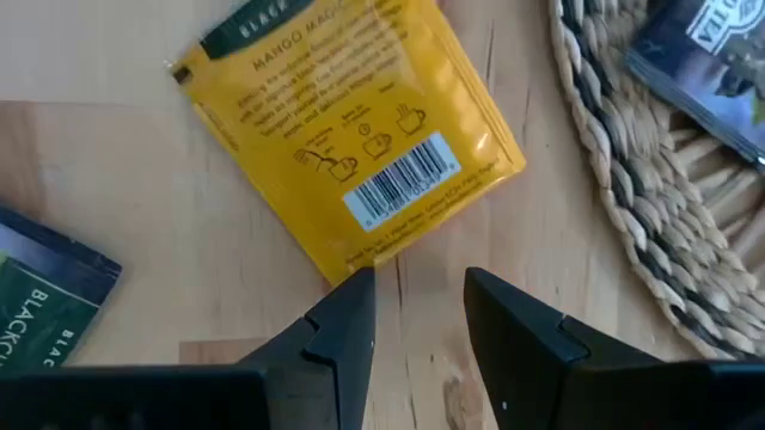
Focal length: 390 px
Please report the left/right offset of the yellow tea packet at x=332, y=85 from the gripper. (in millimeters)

24 millimeters to the left

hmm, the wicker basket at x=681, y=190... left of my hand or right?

right

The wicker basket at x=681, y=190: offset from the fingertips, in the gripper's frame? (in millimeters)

76 millimeters to the right, then 23 millimeters up, then 15 millimeters forward

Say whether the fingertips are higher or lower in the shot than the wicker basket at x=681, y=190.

lower

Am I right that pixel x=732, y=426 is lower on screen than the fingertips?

yes

